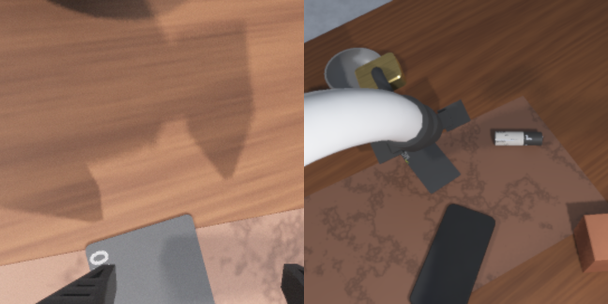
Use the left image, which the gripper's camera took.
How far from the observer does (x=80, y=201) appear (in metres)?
0.134

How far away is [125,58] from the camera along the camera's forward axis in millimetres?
150

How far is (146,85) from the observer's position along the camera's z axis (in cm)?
14.9

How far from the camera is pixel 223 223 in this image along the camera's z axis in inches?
5.72

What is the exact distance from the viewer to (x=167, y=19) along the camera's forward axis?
158mm

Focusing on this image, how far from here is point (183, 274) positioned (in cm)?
13.6

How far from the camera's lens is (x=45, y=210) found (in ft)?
0.427

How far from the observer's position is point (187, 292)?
134 mm

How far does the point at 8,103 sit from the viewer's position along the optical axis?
13.5 centimetres
